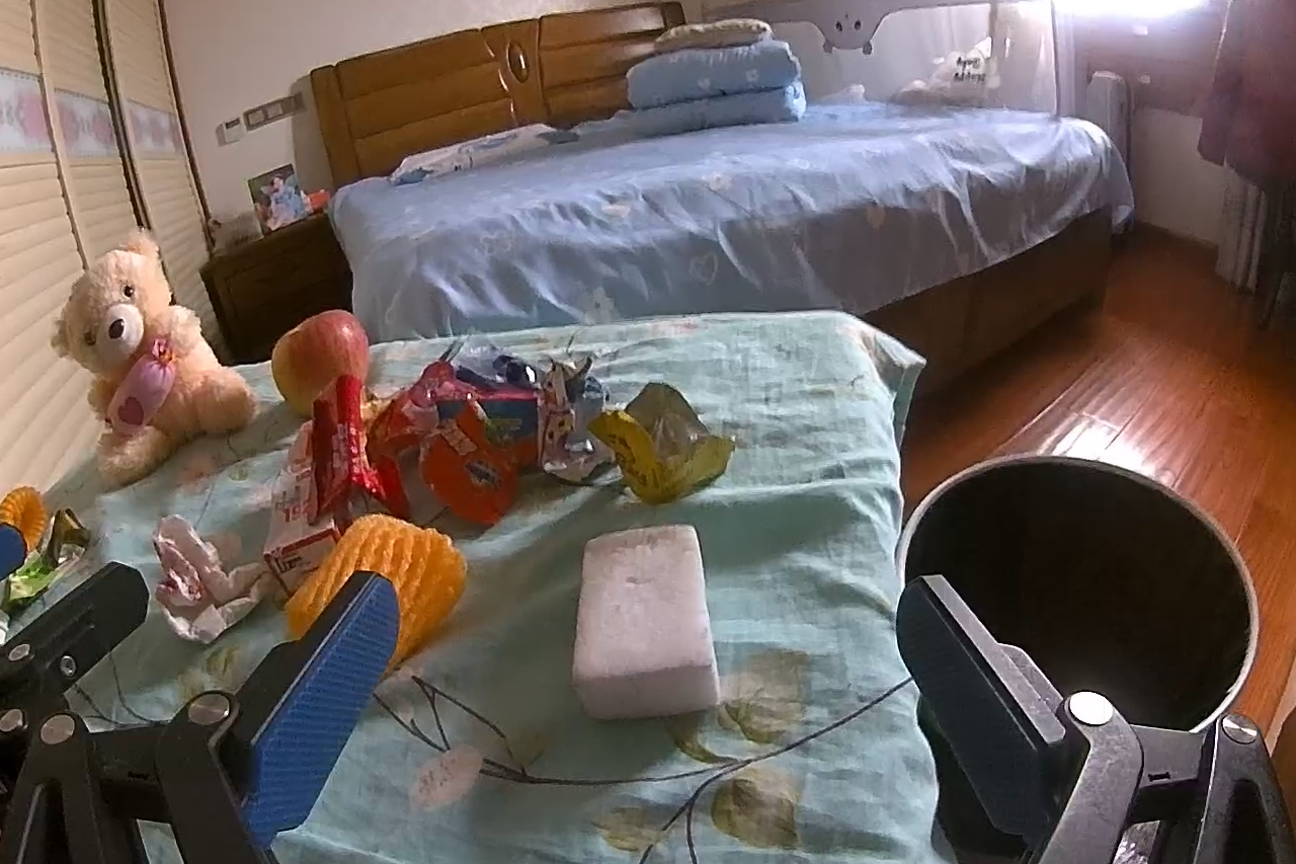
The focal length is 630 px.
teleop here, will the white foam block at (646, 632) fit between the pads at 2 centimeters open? no
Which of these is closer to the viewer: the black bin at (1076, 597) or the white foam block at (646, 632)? I'd say the white foam block.
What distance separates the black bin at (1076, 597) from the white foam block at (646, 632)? It's about 11.4 inches.
